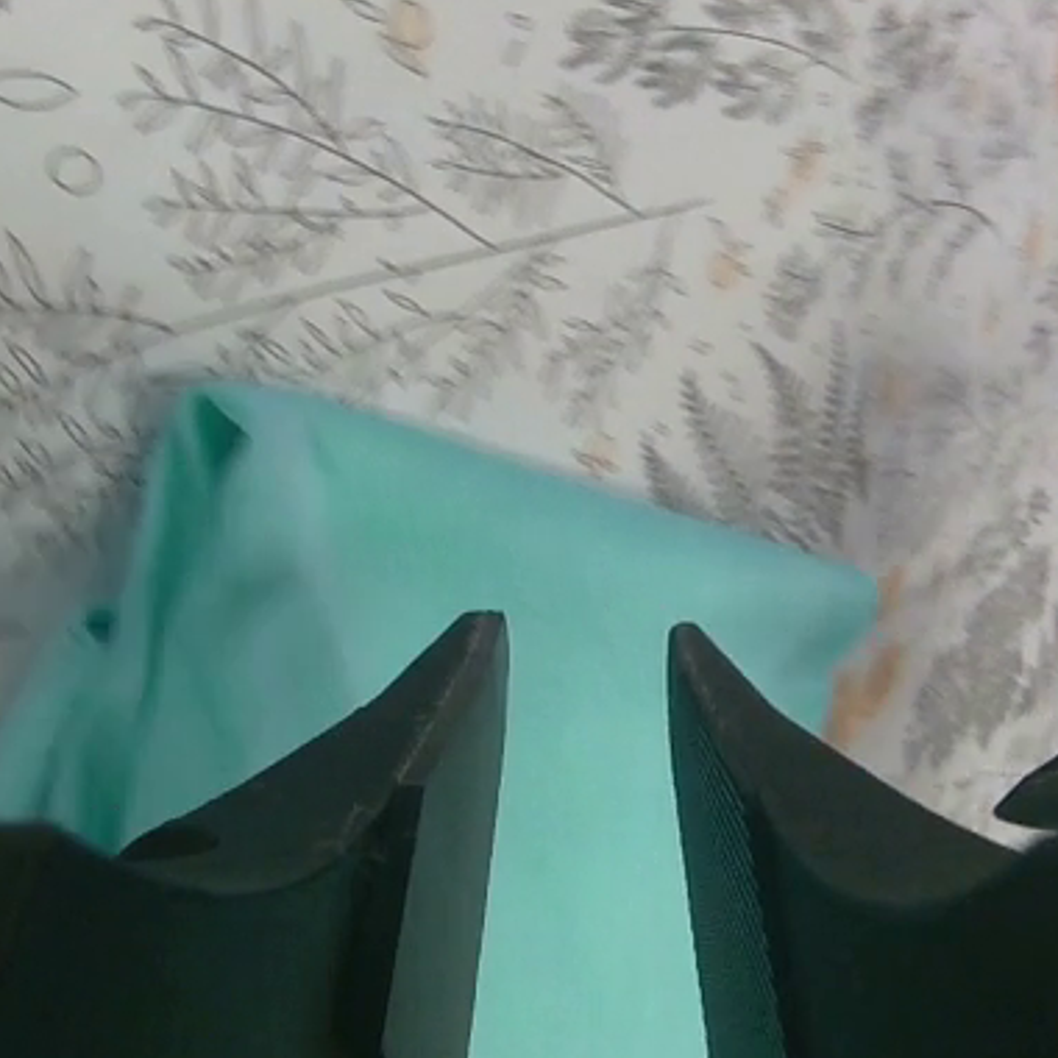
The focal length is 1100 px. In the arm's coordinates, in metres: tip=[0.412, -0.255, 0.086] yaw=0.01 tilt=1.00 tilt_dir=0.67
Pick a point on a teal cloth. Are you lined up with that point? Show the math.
Teal cloth: pixel (316, 533)
Spot straight below the gripper: (320, 545)
Error right in the picture ≈ 0.000 m
Error up in the picture ≈ 0.002 m
Picture right, in the arm's axes = (cos(yaw), sin(yaw)) = (cos(0.01), sin(0.01)) = (1.000, 0.010)
Picture up, in the arm's axes = (-sin(yaw), cos(yaw)) = (-0.010, 1.000)
Move = error right × picture right + error up × picture up = 0.000 × (1.000, 0.010) + 0.002 × (-0.010, 1.000) = (0.000, 0.002) m
New position = tip + move = (0.412, -0.255) + (0.000, 0.002) = (0.412, -0.253) m
Distance to move = √(0.000² + 0.002²) = 0.002 m
Lined up (within 0.02 m)? 0.002 < 0.02, so yes
